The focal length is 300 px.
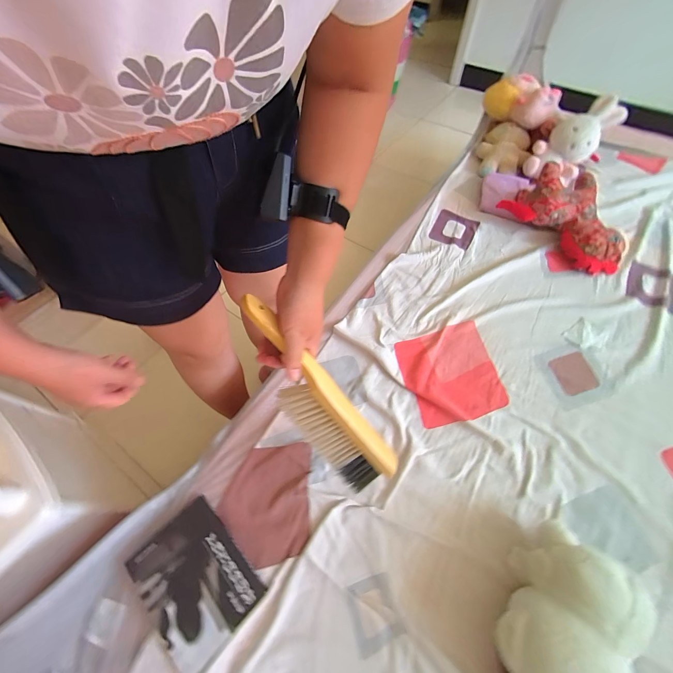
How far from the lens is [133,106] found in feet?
0.537

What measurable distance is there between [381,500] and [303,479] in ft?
0.463

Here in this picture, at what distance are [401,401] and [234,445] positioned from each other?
1.113 feet

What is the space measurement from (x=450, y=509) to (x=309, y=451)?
0.859ft

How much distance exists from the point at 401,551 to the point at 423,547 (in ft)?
0.116

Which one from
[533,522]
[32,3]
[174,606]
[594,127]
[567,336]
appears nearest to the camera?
[32,3]

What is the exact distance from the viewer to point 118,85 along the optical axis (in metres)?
0.149

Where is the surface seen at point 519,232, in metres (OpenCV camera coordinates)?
(0.515, -0.294, 0.841)

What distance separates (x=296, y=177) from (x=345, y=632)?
2.025 feet

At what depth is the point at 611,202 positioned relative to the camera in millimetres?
1042

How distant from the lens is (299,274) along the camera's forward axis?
1.161 ft

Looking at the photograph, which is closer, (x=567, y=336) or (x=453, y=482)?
(x=453, y=482)

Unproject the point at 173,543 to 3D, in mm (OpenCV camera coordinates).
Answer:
(-253, 323, 465)

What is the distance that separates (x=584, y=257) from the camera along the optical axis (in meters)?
0.775

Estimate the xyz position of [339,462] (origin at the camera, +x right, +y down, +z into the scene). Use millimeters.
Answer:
(4, 185, 438)

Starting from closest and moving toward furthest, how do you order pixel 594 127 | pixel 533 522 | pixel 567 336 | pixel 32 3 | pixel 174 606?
1. pixel 32 3
2. pixel 174 606
3. pixel 533 522
4. pixel 567 336
5. pixel 594 127

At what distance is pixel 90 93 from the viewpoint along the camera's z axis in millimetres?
152

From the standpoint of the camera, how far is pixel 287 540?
48.8 centimetres

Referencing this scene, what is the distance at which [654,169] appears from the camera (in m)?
0.967

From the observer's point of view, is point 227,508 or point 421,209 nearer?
point 227,508

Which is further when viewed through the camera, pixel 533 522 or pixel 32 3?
pixel 533 522

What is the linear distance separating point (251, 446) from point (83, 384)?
0.288 m

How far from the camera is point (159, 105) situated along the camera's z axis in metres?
0.171
